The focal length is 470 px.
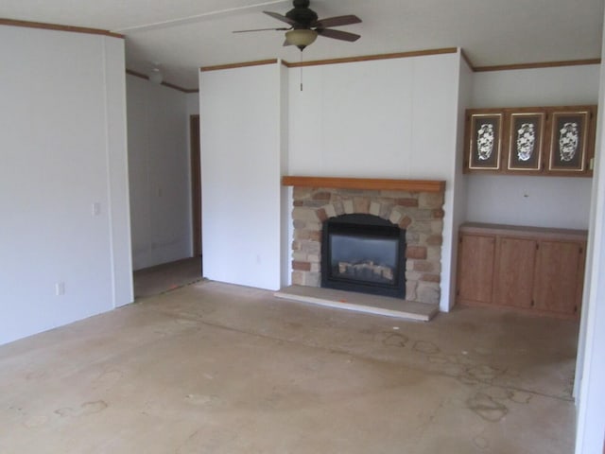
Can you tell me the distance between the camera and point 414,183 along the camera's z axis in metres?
4.71

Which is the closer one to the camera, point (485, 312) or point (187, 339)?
point (187, 339)

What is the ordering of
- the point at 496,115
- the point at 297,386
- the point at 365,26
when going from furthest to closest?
the point at 496,115 → the point at 365,26 → the point at 297,386

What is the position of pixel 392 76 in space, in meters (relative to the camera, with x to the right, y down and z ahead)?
(0.95, -1.58, 4.94)

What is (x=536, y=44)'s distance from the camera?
4.35 metres

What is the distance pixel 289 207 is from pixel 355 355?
2.31 m

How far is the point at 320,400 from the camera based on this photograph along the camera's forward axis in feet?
10.0

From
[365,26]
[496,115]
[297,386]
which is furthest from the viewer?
[496,115]

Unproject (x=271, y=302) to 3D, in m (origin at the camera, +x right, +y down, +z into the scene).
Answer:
(-0.34, 0.83, 5.18)

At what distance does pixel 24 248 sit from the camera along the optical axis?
13.2 feet

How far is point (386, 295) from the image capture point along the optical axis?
17.1 feet

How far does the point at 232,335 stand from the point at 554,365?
263 centimetres

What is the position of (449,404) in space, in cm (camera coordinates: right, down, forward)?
(94, 114, 302)

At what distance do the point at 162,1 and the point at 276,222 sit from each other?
8.86 feet

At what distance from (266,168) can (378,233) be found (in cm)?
151

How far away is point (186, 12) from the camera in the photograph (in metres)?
3.72

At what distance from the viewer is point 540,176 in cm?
497

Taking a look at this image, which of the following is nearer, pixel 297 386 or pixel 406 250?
pixel 297 386

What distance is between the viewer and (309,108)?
213 inches

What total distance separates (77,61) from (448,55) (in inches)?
138

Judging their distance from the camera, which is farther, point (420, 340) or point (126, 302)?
point (126, 302)

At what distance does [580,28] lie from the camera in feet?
12.7

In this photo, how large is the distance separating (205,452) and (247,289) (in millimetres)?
3213
